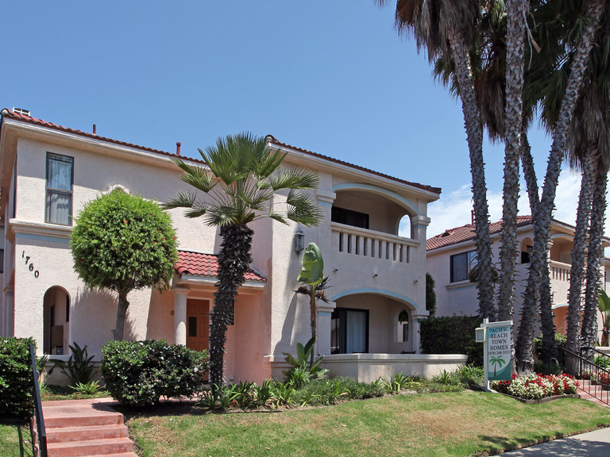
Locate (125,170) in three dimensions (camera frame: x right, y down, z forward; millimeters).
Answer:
(-4721, -1529, 15557)

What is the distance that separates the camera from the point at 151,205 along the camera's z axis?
13.9m

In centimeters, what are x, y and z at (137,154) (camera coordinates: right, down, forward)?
(-436, -192, 1539)

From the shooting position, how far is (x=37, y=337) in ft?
43.6

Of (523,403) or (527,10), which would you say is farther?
(527,10)

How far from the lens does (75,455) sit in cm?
863

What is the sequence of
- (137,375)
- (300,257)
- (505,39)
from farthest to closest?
1. (505,39)
2. (300,257)
3. (137,375)

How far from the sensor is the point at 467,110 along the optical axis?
61.8 feet

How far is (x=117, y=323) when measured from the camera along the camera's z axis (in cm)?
1364

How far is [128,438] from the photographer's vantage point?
9.36 metres

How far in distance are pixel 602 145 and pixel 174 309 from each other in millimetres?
14045

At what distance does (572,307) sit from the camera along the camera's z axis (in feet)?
63.2

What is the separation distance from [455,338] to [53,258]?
443 inches

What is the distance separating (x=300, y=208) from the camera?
12.4 meters

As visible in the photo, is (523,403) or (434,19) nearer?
(523,403)

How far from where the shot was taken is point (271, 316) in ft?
49.7

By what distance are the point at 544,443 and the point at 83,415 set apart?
28.3ft

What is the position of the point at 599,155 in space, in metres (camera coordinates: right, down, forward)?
(9.48, -2.34, 19.72)

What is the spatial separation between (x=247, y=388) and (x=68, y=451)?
3.84 metres

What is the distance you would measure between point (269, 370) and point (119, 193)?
5660mm

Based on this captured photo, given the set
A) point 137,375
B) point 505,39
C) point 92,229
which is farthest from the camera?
point 505,39

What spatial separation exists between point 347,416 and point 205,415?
8.97 ft

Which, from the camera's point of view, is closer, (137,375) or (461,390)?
(137,375)
